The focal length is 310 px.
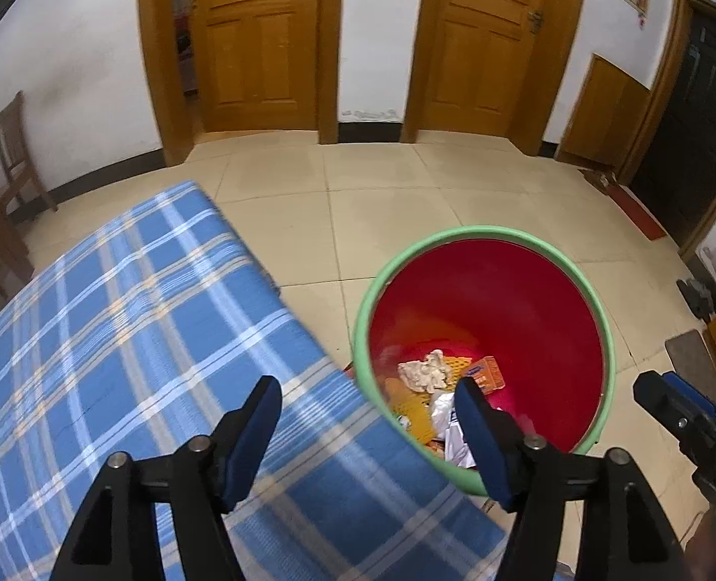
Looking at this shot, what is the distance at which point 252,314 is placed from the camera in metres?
0.204

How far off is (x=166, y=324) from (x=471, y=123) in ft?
6.958

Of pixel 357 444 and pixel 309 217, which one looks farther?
pixel 309 217

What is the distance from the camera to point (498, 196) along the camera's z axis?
52.06 inches

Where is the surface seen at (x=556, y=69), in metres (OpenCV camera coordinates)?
(1.166, -1.349, 1.218)

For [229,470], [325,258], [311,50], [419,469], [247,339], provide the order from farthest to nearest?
[311,50], [325,258], [247,339], [419,469], [229,470]

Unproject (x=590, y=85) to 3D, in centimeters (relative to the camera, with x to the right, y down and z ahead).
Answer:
(146.1, -134.6, 123.5)

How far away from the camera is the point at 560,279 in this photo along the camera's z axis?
272mm

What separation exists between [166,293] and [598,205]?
210.2cm

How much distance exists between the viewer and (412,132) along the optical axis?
1.567 m

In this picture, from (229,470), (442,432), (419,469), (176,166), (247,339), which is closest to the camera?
(229,470)

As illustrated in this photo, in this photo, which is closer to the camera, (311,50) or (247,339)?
(247,339)

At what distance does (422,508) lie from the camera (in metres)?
0.129

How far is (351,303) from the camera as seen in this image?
90.0cm

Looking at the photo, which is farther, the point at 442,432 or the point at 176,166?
the point at 176,166

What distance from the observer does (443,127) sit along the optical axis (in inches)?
69.37

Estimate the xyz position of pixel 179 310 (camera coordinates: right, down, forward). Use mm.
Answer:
(-133, 14, 204)

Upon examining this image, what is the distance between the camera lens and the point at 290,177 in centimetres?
132.8

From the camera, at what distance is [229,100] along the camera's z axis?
152.4cm

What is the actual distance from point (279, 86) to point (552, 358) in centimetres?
183.3

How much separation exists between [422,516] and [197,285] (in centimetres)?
21.9

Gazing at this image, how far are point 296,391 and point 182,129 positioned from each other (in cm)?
185.6

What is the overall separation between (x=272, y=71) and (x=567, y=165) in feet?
6.709
